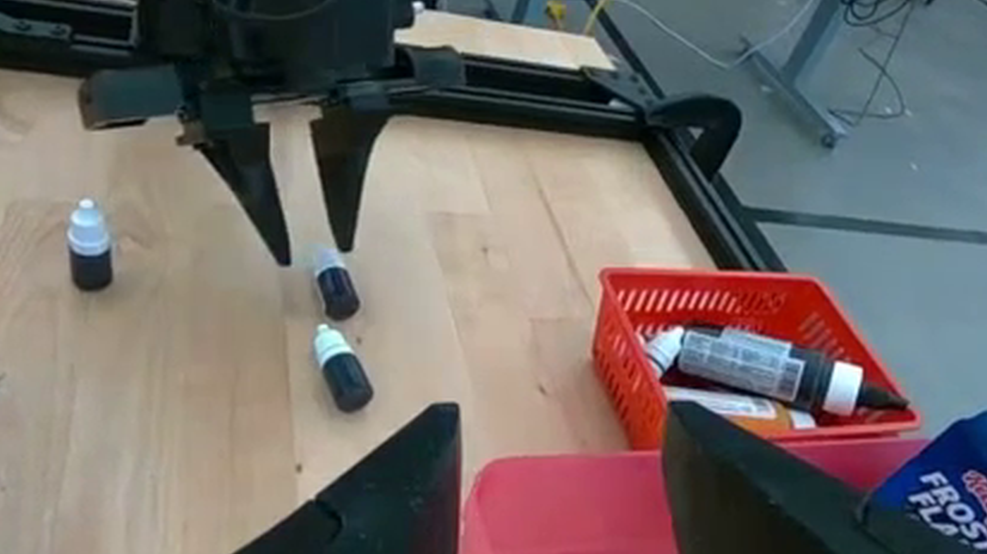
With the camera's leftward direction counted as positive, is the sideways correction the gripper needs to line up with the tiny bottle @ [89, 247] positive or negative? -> positive
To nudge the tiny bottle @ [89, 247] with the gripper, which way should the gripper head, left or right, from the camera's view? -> left
